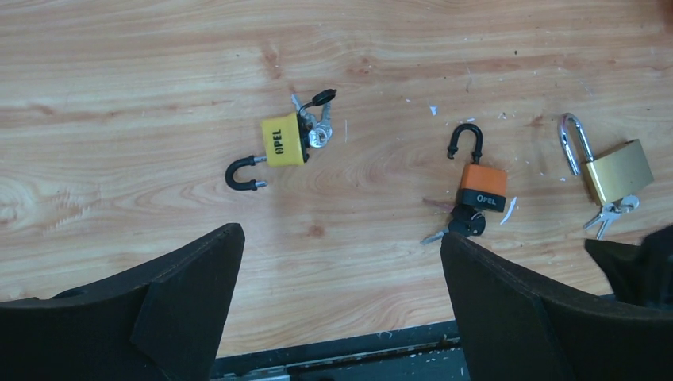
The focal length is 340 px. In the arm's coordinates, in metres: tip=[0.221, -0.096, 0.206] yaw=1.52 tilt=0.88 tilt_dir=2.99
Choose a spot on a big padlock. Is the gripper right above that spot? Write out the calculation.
Big padlock: pixel (482, 190)
Where the gripper would land: (319, 212)
Error right in the image ≈ 0.162 m
Error up in the image ≈ 0.023 m
Image right, in the arm's axes = (cos(yaw), sin(yaw)) = (cos(1.52), sin(1.52)) = (0.051, 0.999)
Image up, in the arm's axes = (-sin(yaw), cos(yaw)) = (-0.999, 0.051)
Move = error right * image right + error up * image up = 0.162 * (0.051, 0.999) + 0.023 * (-0.999, 0.051) = (-0.015, 0.163) m
Goal = tip + move = (0.221, -0.096) + (-0.015, 0.163) = (0.206, 0.067) m
Length of the move = sqrt((-0.015)^2 + 0.163^2) = 0.164 m
Lined up (within 0.02 m)? 0.164 >= 0.02, so no
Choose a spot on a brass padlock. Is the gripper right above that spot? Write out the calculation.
Brass padlock: pixel (615, 172)
Where the gripper would land: (319, 212)
Error right in the image ≈ 0.318 m
Error up in the image ≈ 0.046 m
Image right, in the arm's axes = (cos(yaw), sin(yaw)) = (cos(1.52), sin(1.52)) = (0.051, 0.999)
Image up, in the arm's axes = (-sin(yaw), cos(yaw)) = (-0.999, 0.051)
Move = error right * image right + error up * image up = 0.318 * (0.051, 0.999) + 0.046 * (-0.999, 0.051) = (-0.030, 0.320) m
Goal = tip + move = (0.221, -0.096) + (-0.030, 0.320) = (0.191, 0.224) m
Length of the move = sqrt((-0.030)^2 + 0.320^2) = 0.321 m
Lined up (within 0.02 m)? 0.321 >= 0.02, so no
